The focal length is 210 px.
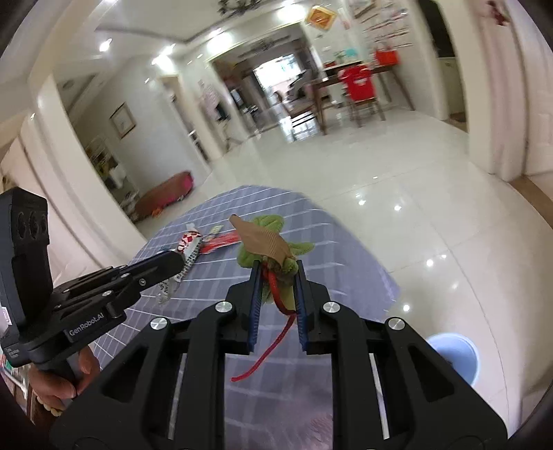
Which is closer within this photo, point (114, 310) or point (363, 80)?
point (114, 310)

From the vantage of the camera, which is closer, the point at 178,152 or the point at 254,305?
the point at 254,305

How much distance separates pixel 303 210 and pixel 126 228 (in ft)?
6.284

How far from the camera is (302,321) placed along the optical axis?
7.8 cm

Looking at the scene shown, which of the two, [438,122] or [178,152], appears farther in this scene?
[178,152]

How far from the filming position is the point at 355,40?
2.813m

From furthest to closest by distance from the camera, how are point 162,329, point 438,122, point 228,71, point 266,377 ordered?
1. point 228,71
2. point 438,122
3. point 266,377
4. point 162,329

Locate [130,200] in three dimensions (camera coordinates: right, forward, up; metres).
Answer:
(-2.541, 3.024, 0.206)

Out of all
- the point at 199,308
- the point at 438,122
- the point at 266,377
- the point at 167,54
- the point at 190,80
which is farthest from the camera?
the point at 190,80

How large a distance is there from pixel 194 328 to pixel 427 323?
3.056ft

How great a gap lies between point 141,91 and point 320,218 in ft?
11.305

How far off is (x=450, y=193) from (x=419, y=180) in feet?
0.926

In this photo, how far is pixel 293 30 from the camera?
3455mm

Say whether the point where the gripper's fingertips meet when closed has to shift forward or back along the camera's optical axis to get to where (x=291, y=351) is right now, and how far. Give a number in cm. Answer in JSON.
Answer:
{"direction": "forward", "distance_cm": 4.4}

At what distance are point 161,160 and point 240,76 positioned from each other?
9.495 ft

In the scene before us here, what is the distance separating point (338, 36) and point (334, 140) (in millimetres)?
2690

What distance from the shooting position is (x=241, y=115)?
428.7 cm

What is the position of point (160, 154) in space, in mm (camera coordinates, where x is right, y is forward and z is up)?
(-1847, 2896, 904)

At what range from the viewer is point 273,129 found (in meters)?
4.206

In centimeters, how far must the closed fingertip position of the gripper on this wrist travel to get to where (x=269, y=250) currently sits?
2.1

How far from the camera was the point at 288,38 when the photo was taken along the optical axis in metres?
3.643

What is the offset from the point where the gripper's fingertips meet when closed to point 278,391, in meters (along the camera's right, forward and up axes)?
(-0.001, 0.014, -0.126)

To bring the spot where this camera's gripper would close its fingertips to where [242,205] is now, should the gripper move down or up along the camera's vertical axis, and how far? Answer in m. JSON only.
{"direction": "up", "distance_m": 0.053}

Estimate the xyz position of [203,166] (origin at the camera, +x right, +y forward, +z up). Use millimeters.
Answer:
(-1242, 3337, 768)

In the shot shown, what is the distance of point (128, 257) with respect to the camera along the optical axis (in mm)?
1559

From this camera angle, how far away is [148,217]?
10.569ft

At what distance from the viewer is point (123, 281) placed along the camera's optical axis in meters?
0.123
